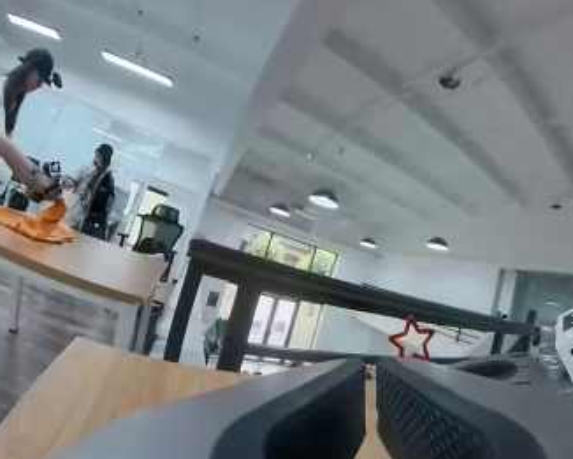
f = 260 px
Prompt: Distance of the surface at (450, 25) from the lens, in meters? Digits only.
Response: 2.1

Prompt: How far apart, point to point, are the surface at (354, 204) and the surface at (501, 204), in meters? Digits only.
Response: 4.1

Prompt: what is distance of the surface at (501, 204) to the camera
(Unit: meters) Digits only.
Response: 5.3

